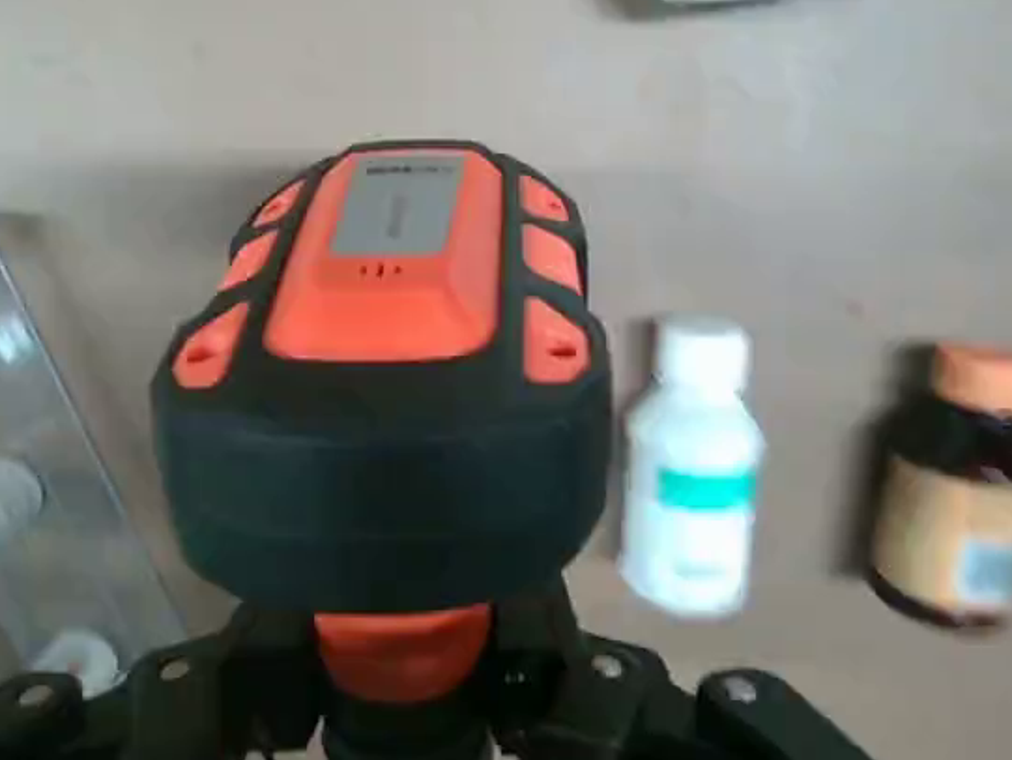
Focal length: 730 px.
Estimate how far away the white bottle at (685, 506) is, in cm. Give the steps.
Real size: about 10.2 cm
Endpoints: (673, 614), (707, 328)
Size in the image = sqrt((707 - 673)^2 + (614 - 328)^2) = 288 px
Distance = focal length * real size / size in the image = 730 * 10.2 / 288 = 25.9 cm
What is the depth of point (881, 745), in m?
0.32
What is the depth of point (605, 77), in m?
0.24
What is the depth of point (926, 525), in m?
0.25
